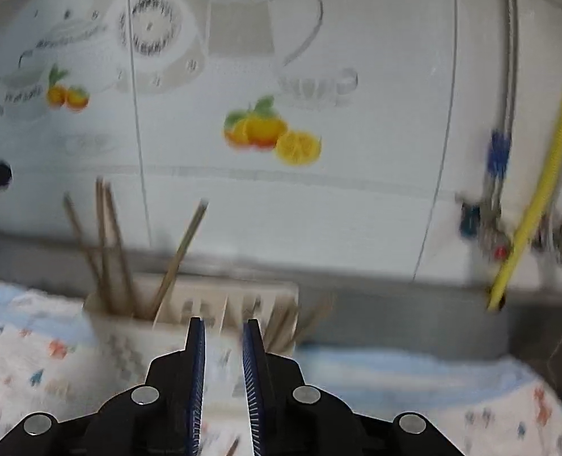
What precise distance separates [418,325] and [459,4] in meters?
0.366

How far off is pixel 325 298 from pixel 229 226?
0.139 metres

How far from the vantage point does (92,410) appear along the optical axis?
0.314 m

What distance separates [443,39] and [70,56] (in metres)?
0.397

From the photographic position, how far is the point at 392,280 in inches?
15.82

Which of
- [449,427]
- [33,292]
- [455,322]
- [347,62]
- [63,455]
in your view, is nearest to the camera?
[63,455]

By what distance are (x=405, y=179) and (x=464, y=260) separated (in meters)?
0.133

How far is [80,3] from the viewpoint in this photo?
0.280m

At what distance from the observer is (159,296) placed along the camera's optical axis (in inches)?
12.56

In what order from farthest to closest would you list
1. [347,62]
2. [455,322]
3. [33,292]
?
[33,292]
[455,322]
[347,62]

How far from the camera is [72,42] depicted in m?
0.303

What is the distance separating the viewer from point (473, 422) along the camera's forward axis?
0.333 m

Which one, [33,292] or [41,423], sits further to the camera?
[33,292]

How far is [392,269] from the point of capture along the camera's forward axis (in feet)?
1.320

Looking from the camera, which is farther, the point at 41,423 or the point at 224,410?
the point at 224,410

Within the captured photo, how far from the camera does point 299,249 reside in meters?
0.403

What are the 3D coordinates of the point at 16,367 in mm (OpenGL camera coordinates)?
(-344, -188, -337)

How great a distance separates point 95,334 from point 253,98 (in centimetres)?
27.6

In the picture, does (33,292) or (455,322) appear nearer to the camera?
(455,322)

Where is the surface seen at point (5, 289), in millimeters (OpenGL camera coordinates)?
(-447, -100, -436)

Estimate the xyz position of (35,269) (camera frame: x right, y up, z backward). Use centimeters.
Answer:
(-36.9, -6.1, -43.2)

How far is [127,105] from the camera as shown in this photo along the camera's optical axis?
33.8 cm

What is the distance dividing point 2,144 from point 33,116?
0.275 ft
